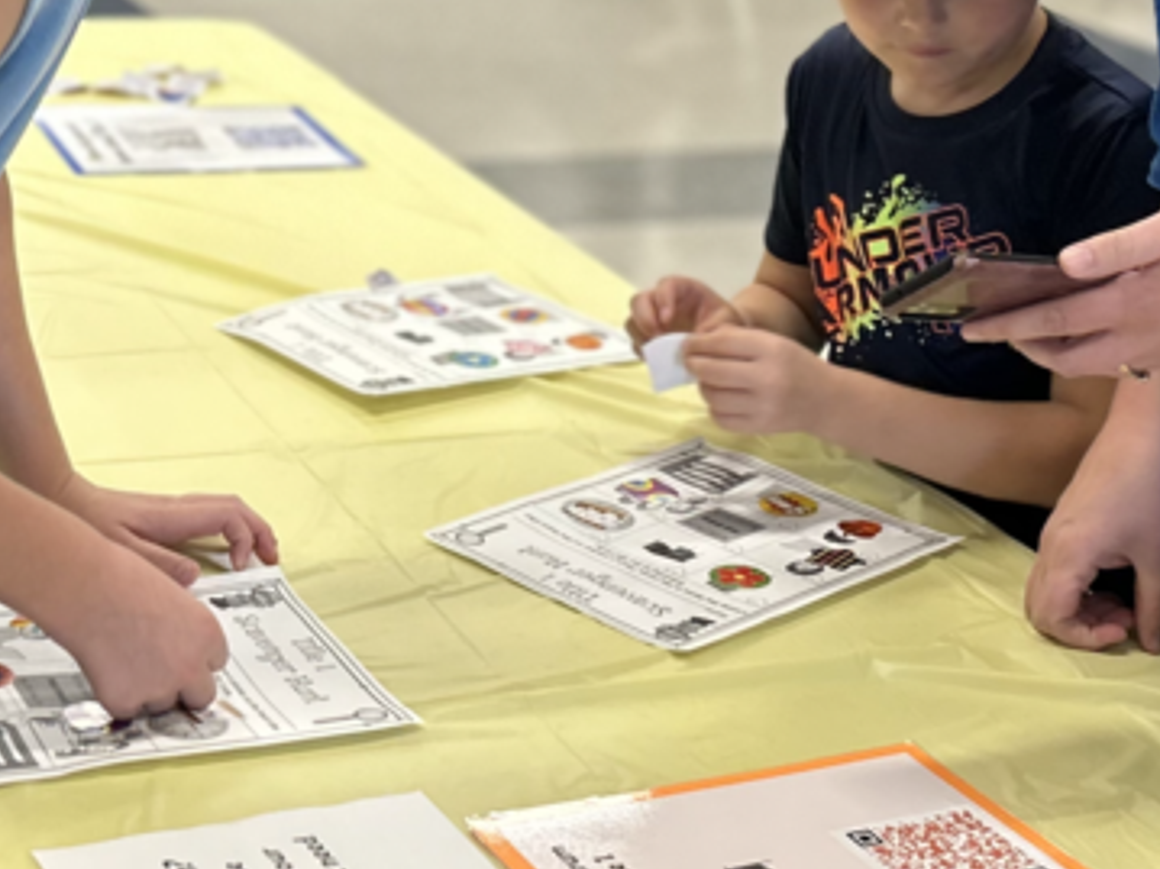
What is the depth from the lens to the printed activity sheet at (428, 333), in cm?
192.0
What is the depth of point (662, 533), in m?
1.586
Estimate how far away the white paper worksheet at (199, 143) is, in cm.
237.1
